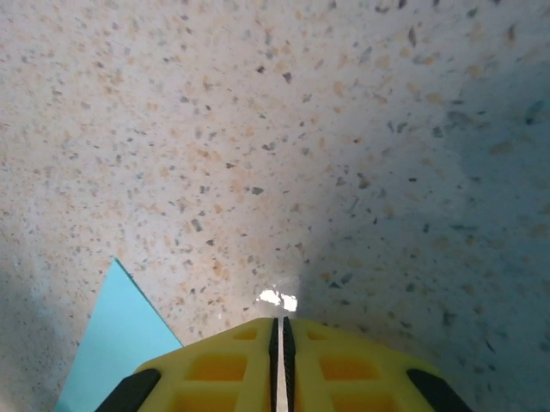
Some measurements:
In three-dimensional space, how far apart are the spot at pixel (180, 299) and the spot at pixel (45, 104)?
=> Around 10.8 cm, point to point.
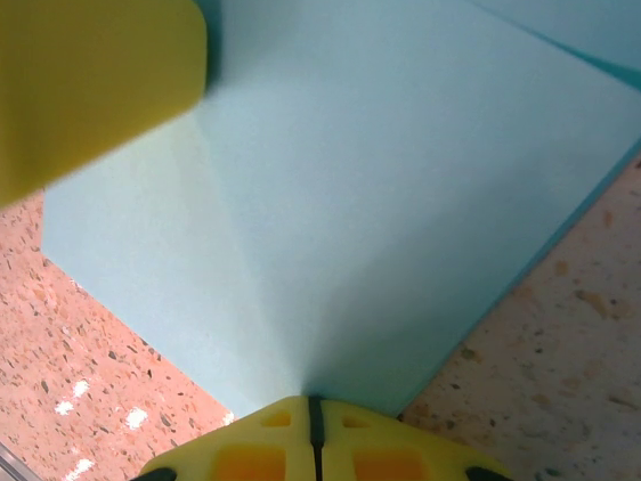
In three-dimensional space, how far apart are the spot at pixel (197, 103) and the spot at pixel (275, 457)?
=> Around 5.8 cm, point to point.
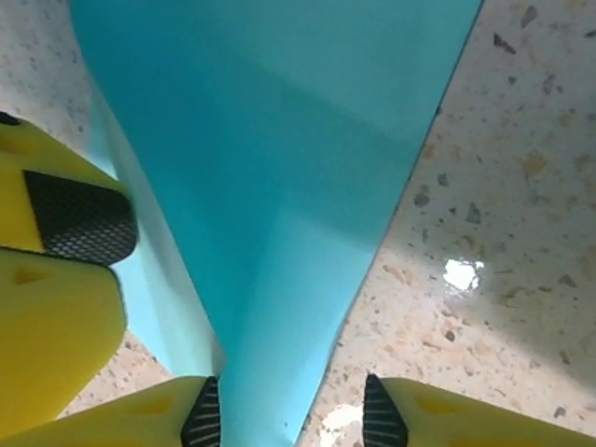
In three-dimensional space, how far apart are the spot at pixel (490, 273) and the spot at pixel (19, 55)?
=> Around 15.5 cm, point to point.
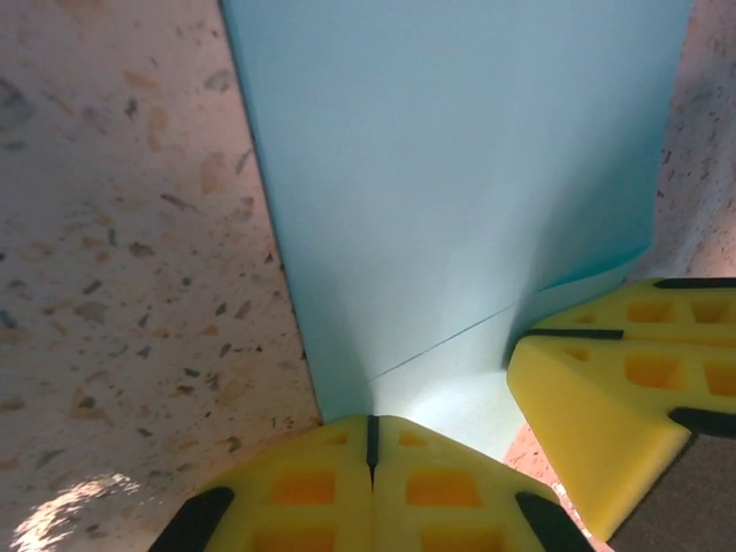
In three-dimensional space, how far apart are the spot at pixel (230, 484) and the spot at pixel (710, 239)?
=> Around 16.1 cm, point to point.
